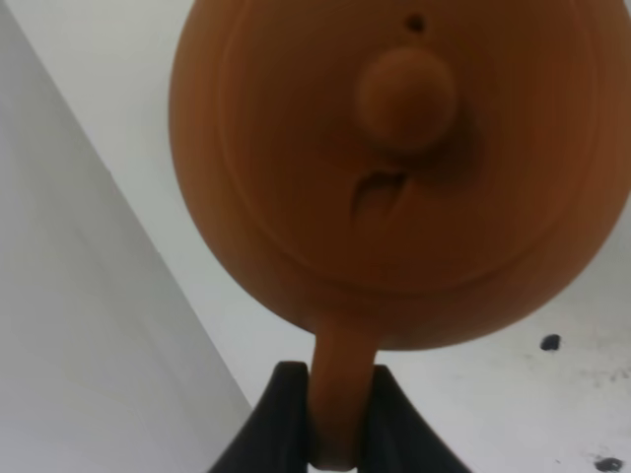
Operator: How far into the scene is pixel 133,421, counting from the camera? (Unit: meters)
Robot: 0.395 meters.
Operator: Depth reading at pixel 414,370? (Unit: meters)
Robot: 0.300 meters.
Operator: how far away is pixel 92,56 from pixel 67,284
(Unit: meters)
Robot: 0.143 meters.
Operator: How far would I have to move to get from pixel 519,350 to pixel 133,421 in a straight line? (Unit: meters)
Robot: 0.260 meters.
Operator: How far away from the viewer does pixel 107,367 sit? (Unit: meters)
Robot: 0.392 meters.
